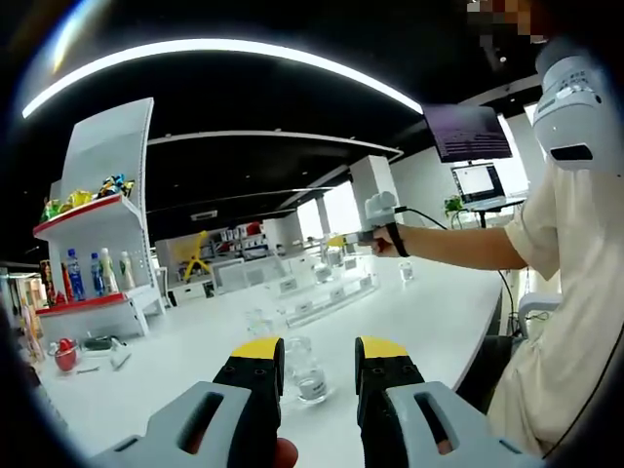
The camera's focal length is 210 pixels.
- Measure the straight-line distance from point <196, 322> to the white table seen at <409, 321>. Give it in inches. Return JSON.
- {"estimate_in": 28.7}
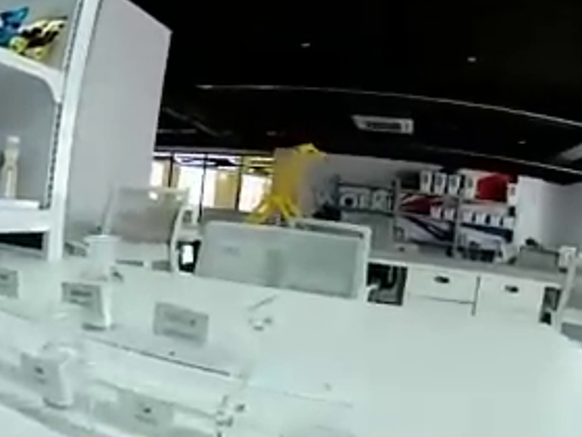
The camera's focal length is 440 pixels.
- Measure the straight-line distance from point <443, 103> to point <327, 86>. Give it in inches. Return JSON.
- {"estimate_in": 56.7}
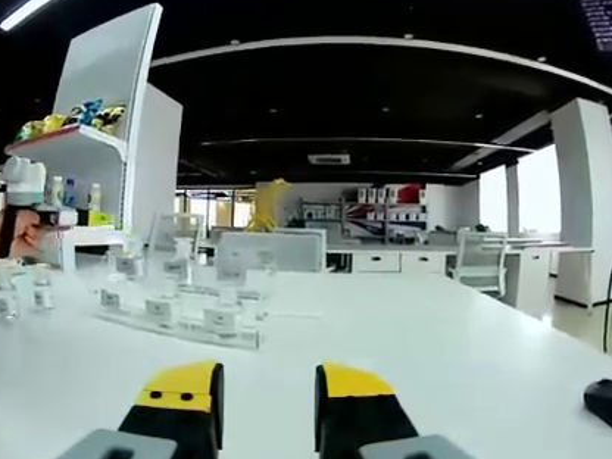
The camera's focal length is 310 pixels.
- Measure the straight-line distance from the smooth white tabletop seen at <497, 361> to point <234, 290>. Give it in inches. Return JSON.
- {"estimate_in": 16.5}
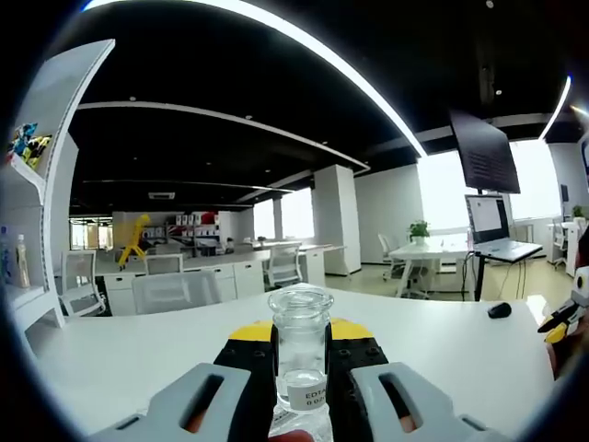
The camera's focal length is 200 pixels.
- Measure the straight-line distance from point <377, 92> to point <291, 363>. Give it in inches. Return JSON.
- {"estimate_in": 96.7}
